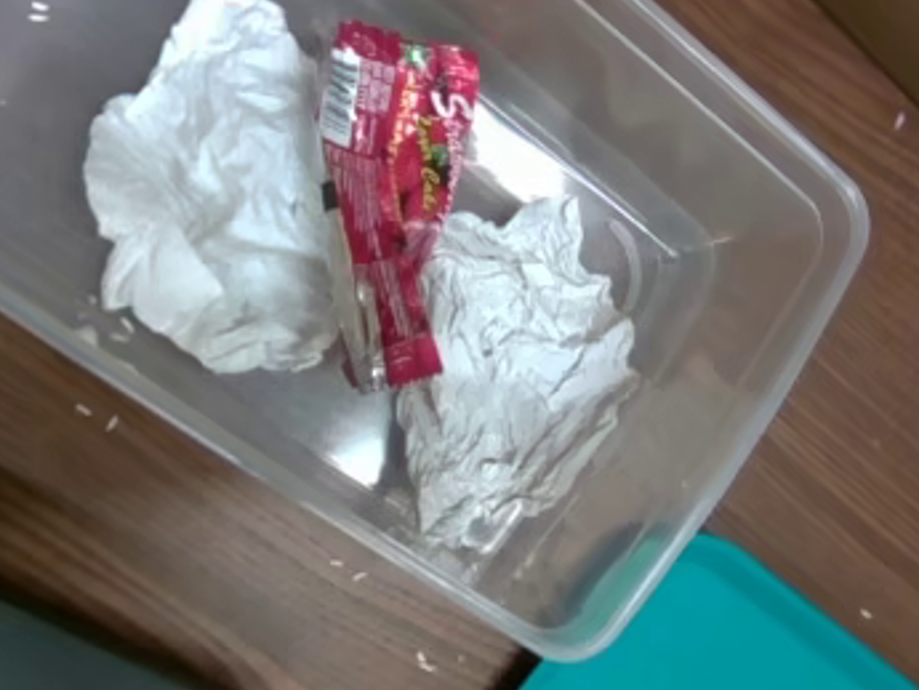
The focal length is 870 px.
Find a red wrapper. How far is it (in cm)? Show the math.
Position in the image: (400, 97)
Opposite edges: (359, 387), (406, 41)
Apparent size = sqrt((406 - 359)^2 + (387 - 41)^2) = 349 px
Actual size: about 13.4 cm
Distance from the camera = focal length * actual size / apparent size = 870 * 13.4 / 349 = 33.4 cm
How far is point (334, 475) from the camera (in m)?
0.36
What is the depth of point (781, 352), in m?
0.29
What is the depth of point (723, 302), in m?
0.36
